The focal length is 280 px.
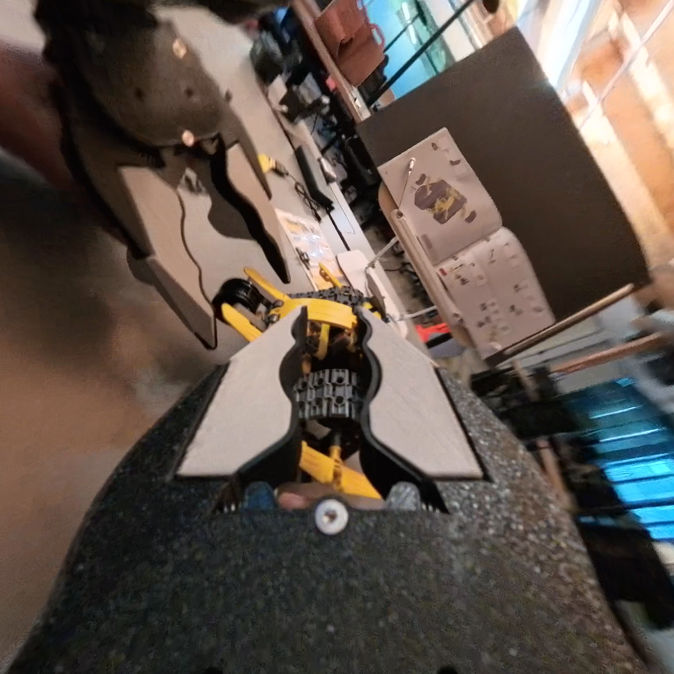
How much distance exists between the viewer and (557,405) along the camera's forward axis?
3516 mm

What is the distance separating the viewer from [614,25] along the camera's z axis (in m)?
3.406

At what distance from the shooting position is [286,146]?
23.29 inches

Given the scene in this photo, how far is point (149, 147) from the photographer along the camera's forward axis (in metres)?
0.143

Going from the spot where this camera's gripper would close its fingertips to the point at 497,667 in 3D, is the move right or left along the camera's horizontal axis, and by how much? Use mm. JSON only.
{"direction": "right", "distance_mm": 21}

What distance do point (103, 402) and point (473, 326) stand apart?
47.8 centimetres

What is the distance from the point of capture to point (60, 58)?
0.117 meters

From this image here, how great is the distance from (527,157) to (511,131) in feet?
0.159

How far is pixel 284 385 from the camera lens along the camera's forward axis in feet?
0.284

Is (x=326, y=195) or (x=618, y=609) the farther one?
(x=618, y=609)

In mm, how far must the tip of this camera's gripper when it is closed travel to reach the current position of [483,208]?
425

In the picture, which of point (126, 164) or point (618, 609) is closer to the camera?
point (126, 164)

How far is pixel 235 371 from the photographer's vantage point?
0.302 feet

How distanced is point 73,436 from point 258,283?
0.461 ft

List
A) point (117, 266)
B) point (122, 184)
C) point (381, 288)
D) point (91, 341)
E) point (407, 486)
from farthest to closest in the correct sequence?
point (381, 288) → point (117, 266) → point (91, 341) → point (122, 184) → point (407, 486)

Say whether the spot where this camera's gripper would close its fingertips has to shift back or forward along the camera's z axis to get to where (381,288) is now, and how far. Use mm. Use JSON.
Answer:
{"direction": "forward", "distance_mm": 522}

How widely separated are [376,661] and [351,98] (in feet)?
7.438

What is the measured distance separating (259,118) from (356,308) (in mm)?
530

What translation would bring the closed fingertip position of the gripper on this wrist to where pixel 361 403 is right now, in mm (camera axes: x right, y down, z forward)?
(15, 57, 28)

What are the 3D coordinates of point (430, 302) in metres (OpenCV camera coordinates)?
(1.553, -0.568, 4.695)

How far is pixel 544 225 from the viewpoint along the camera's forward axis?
0.447 metres

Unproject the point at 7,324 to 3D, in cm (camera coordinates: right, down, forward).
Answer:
(-17.8, -0.7, 15.3)

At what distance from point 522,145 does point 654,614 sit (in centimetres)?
392.4

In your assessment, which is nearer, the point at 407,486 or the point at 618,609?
the point at 407,486

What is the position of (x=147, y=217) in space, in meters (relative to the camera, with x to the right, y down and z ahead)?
(-0.095, -0.060, 0.142)

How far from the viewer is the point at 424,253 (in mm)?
461

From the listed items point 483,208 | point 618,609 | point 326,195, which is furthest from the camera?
point 618,609
